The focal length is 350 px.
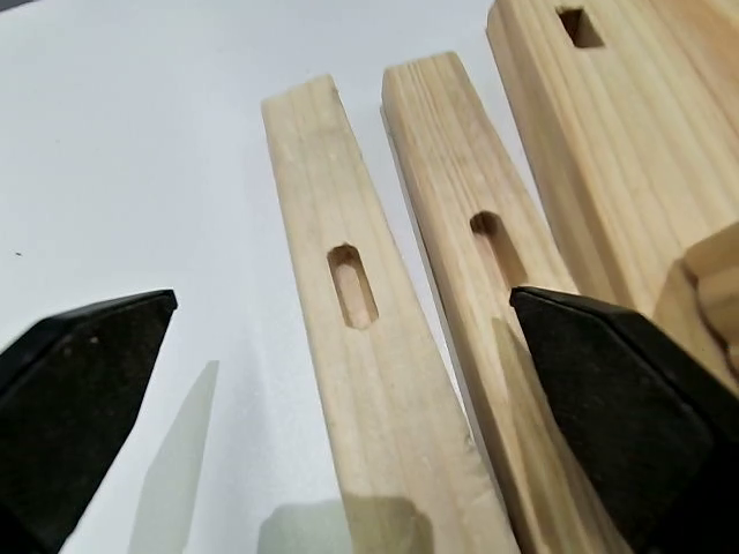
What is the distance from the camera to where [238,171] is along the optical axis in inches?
6.82

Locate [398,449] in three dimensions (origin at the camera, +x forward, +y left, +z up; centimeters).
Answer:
(10.1, -0.9, -4.6)

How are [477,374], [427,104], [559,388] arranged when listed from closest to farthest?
[559,388]
[477,374]
[427,104]

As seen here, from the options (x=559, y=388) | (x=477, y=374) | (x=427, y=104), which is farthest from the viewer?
(x=427, y=104)

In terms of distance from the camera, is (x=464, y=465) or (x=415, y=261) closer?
(x=464, y=465)

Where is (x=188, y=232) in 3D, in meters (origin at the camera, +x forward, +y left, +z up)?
(0.163, 0.082, 0.027)

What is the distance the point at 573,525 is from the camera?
0.091 meters

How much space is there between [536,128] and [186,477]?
0.199 meters

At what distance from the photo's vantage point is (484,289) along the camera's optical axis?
118 mm

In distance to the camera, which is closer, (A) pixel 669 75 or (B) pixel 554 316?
(B) pixel 554 316

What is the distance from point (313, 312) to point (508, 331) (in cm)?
6.5

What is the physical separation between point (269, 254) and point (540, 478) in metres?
0.128

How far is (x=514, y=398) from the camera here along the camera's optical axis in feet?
0.342

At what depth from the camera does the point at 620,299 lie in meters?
0.114

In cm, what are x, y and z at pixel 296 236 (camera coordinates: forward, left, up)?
(13.4, 2.7, 2.1)

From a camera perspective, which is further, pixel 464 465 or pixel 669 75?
pixel 669 75

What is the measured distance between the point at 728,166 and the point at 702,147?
0.011m

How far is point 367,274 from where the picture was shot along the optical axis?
0.408ft

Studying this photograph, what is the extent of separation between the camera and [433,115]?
15.1cm

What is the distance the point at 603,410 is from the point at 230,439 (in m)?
0.118

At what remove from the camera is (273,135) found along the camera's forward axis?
15.9 cm

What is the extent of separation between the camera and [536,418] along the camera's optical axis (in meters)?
0.102

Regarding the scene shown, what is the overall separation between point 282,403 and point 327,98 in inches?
5.45
